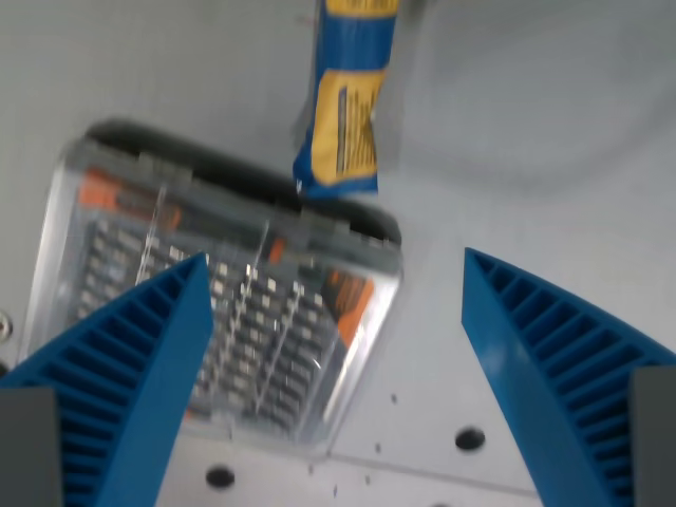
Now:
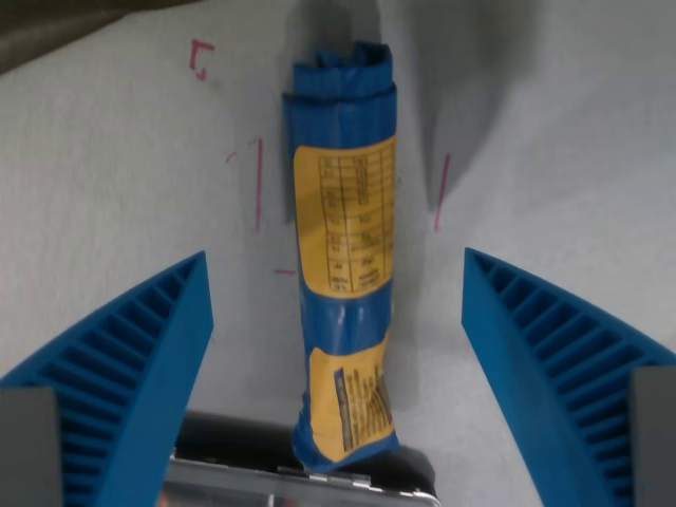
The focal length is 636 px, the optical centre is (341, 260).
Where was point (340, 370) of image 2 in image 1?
[344, 88]
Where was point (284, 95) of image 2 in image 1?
out of view
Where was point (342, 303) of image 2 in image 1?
[355, 22]
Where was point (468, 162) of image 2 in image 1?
out of view
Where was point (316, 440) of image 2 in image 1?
[313, 164]
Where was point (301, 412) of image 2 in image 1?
[303, 143]
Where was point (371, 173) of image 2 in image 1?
out of view
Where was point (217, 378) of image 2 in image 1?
[233, 118]
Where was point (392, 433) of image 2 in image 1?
[374, 175]
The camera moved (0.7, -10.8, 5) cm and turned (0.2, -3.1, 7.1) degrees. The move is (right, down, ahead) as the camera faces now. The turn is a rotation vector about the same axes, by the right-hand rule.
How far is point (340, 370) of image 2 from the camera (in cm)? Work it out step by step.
In image 1: (344, 88)
Lens distortion: small
With the camera's turn undone = (344, 88) rotated by (-0.2, 3.1, -7.1) degrees = (357, 89)
Shift in y = 89 - 370 = -281 px
Pixels from centre = 89 - 260 = -171 px
Depth = (focal length * move down - pixels from centre * move ahead) / shift = (636 * (-10.8) - (-171) * 5) / (-281) = (-6868.8 - (-855)) / (-281) = -6013.8 / (-281) = 21.4 cm
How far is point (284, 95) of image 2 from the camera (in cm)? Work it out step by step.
In image 1: out of view, so can't triangulate
Estimated depth ≈ 19.4 cm
